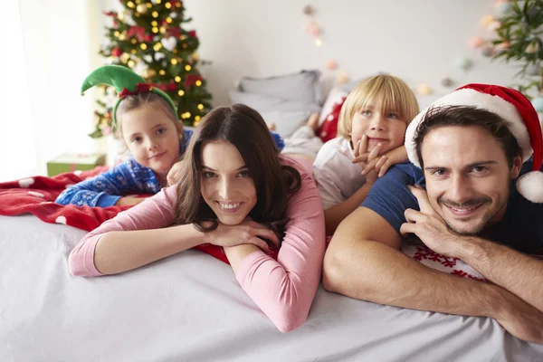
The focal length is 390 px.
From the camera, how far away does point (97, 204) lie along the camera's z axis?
5.13 ft

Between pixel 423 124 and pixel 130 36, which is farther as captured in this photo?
pixel 130 36

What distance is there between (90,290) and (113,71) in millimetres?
1014

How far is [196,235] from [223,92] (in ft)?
9.81

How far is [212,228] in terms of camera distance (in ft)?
3.92

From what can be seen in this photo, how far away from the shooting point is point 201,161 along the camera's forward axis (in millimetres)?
1205

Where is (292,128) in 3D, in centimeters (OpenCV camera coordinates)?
(17, -41, 308)

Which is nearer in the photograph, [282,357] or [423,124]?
[282,357]

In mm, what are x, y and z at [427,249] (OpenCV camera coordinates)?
(494, 216, 1244)

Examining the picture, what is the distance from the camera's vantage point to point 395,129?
158 centimetres

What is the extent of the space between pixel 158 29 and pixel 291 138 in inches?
55.3

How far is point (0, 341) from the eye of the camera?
1.07 meters

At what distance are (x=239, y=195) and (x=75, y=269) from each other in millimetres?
523

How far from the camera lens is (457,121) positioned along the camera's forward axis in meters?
1.10

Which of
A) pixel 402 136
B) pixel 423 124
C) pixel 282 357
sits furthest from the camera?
pixel 402 136

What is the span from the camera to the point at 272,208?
1.30 m

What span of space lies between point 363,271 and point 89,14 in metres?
3.59

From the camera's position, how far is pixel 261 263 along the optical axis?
109cm

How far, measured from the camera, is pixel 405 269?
3.45 ft

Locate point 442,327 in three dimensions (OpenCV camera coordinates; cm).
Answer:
(44, 37, 101)

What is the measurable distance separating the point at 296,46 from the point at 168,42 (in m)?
1.16

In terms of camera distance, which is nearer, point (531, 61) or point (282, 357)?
point (282, 357)

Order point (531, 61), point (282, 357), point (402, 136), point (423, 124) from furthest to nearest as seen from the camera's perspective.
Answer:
point (531, 61), point (402, 136), point (423, 124), point (282, 357)
